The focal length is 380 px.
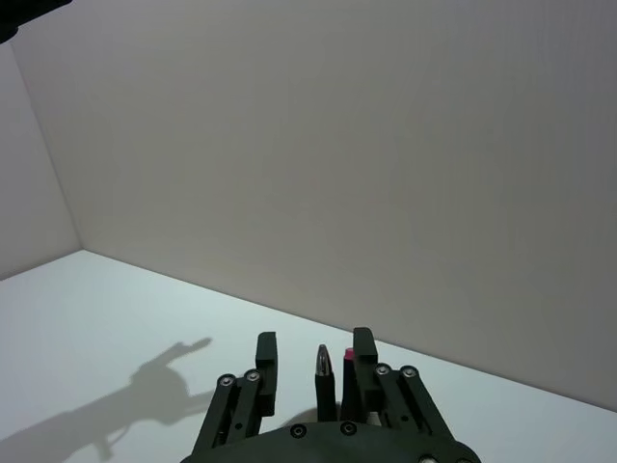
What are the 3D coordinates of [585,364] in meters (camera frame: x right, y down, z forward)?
(0.251, 0.119, 0.337)

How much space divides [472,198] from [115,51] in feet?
1.648

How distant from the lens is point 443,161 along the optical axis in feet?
1.089

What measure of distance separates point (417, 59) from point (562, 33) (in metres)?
0.098

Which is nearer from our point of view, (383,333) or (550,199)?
(550,199)

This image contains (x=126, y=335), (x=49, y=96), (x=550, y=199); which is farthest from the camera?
(x=49, y=96)

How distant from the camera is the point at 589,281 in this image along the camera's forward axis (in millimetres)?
307

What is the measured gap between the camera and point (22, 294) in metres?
0.672

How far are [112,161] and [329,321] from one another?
1.473 ft

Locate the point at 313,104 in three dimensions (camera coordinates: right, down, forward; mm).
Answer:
(8, -128, 382)

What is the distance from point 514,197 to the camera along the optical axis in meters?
0.312

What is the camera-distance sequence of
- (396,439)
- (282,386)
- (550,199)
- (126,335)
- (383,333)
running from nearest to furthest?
1. (396,439)
2. (550,199)
3. (282,386)
4. (383,333)
5. (126,335)

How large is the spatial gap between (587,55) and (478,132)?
8.2 centimetres

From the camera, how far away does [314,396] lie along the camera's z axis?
15.32 inches

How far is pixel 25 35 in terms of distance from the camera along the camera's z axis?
631 mm

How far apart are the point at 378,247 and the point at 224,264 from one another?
0.267 m

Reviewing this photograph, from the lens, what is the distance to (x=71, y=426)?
400mm

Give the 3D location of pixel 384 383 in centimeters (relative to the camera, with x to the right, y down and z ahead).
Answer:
(2.7, 5.1, 12.8)

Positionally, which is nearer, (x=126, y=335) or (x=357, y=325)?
(x=357, y=325)

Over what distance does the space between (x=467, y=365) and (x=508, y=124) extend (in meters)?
0.256

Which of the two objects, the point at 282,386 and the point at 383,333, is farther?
the point at 383,333

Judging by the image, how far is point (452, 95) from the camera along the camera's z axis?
30.5 cm

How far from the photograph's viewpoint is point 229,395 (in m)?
0.128
